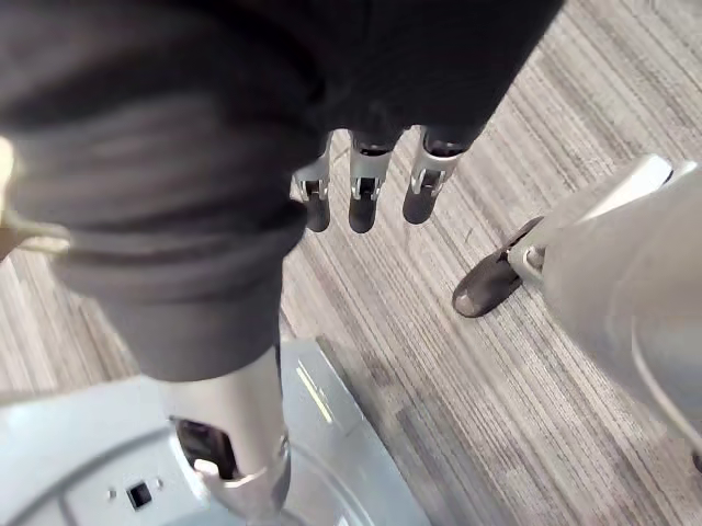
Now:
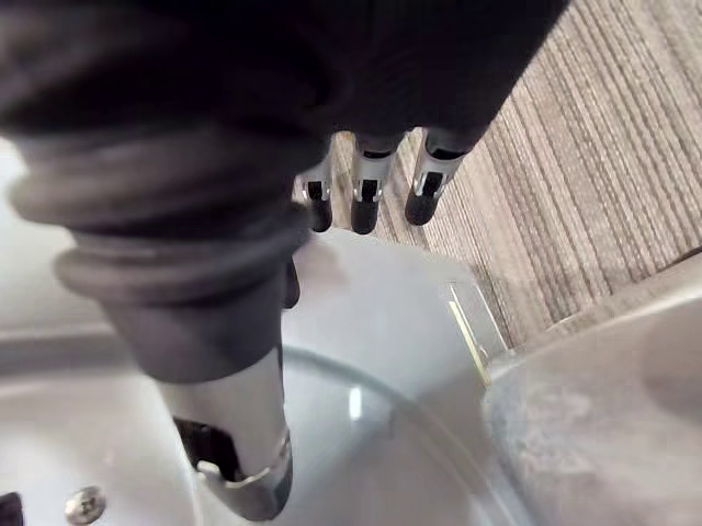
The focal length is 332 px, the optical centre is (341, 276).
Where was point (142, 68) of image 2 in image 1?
on the gripper
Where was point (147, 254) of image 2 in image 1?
on the gripper
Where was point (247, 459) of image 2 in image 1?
on the gripper
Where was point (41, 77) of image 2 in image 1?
on the gripper
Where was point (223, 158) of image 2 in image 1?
on the gripper
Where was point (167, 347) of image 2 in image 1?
on the gripper
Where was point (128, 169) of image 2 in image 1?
on the gripper
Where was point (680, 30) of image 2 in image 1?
hidden
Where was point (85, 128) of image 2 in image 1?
on the gripper
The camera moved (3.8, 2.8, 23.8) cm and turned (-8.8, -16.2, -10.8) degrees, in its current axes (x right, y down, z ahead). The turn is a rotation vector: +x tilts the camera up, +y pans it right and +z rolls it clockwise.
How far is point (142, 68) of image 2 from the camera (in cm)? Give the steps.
Match in image 1: it moves with the camera, so can't triangulate
Depth ≈ 3.9 cm
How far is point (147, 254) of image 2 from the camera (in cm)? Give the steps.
Match in image 1: it moves with the camera, so can't triangulate
Depth ≈ 5.1 cm
